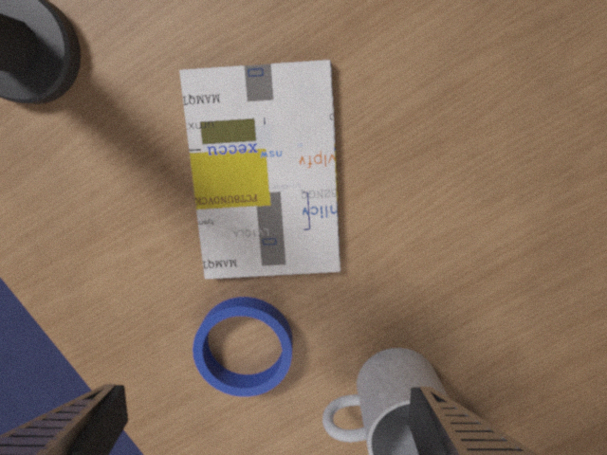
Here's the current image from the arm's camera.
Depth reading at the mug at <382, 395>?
36.7cm
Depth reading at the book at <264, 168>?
37.5cm
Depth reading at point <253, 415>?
44.7cm
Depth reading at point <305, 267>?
39.6cm
